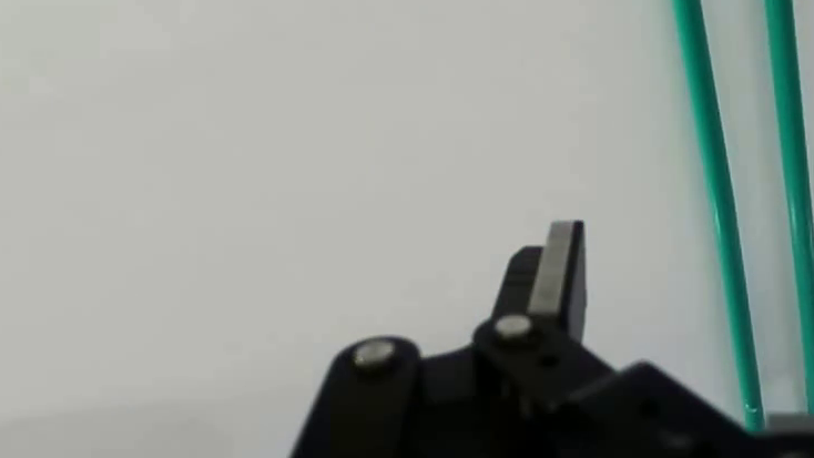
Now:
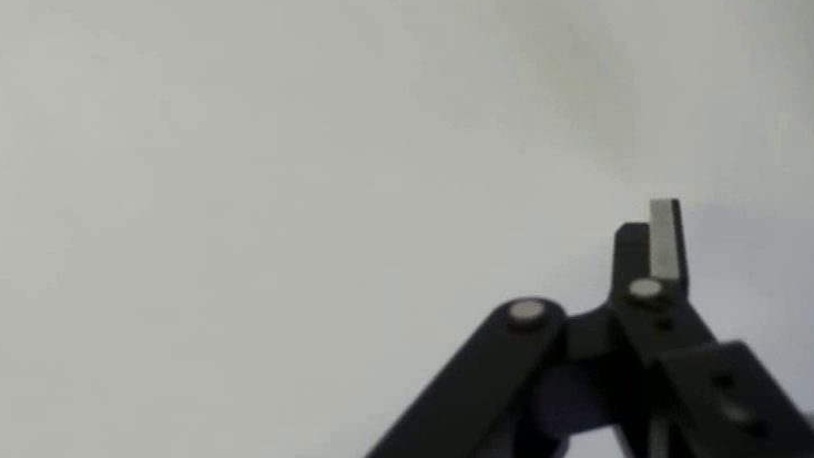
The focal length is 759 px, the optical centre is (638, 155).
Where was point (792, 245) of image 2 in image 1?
[652, 212]
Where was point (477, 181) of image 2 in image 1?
[465, 174]
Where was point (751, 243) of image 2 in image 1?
[628, 210]
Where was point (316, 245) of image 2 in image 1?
[360, 211]
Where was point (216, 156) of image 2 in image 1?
[301, 158]
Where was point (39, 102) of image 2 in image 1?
[188, 124]
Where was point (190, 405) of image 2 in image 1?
[264, 310]
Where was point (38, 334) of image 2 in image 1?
[166, 265]
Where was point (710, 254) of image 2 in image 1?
[604, 217]
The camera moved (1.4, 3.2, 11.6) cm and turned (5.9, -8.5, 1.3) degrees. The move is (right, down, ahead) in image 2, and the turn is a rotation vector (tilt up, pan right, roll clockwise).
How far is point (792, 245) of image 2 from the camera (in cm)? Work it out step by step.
Same point in image 1: (652, 212)
Lens distortion: small
Without the rotation = (652, 212) rotated by (-5.9, 8.5, -1.3) degrees = (769, 291)
Shift in y = 291 − 245 = 46 px
Pixels from centre = 291 − 155 = 136 px
Depth = (focal length × move down − pixels from centre × move ahead) ÷ shift = (759 × 3.2 − 136 × 11.6) ÷ 46 = (2428.8 − 1577.6) ÷ 46 = 851.2 ÷ 46 = 18.5 cm
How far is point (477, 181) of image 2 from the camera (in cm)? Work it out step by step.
Same point in image 1: (465, 174)
Lens distortion: small
Without the rotation = (465, 174) rotated by (-5.9, 8.5, -1.3) degrees = (581, 254)
Shift in x = 581 − 477 = 104 px
Pixels from centre = 581 − 638 = -57 px
Depth = (focal length × move right − pixels from centre × move ahead) ÷ shift = (759 × 1.4 − (-57) × 11.6) ÷ 104 = (1062.6 − (-661.2)) ÷ 104 = 1723.8 ÷ 104 = 16.6 cm
